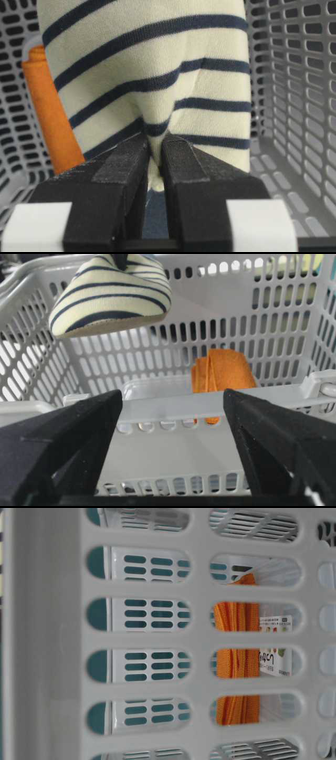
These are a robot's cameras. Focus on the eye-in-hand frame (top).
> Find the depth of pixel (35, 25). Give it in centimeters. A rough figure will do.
Estimated at 36 cm.
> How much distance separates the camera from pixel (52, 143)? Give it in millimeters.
Estimated at 336 mm.
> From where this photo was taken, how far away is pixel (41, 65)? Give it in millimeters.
Roughly 308 mm from the viewpoint.
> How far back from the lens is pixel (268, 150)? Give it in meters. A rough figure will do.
About 0.39 m from the camera.
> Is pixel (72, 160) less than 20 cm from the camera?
no
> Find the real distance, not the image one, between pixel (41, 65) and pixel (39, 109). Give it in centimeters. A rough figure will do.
I'd say 4 cm.
